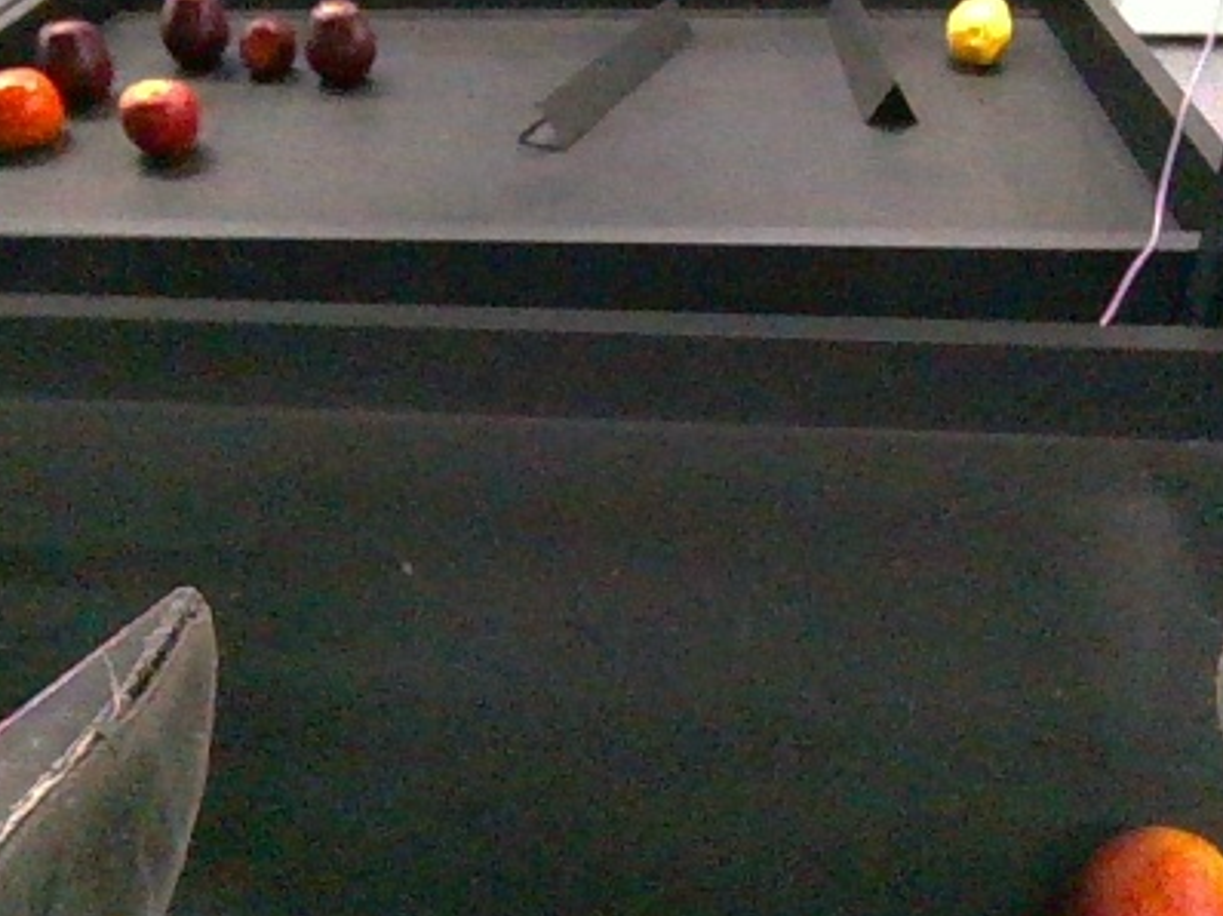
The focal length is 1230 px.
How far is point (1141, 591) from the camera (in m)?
0.670
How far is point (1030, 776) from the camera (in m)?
0.569
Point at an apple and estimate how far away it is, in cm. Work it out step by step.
Position in the image: (161, 109)
Edges: (121, 119), (201, 119)
Apparent size = 201 - 121 = 80 px
Real size ≈ 6.9 cm
Depth = focal length * real size / apparent size = 1230 * 6.9 / 80 = 106.1 cm
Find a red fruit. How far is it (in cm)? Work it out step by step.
Position in the image: (72, 53)
Edges: (61, 22), (89, 107)
Apparent size = sqrt((89 - 61)^2 + (107 - 22)^2) = 89 px
Real size ≈ 8.6 cm
Depth = focal length * real size / apparent size = 1230 * 8.6 / 89 = 118.9 cm
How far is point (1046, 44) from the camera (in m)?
1.331
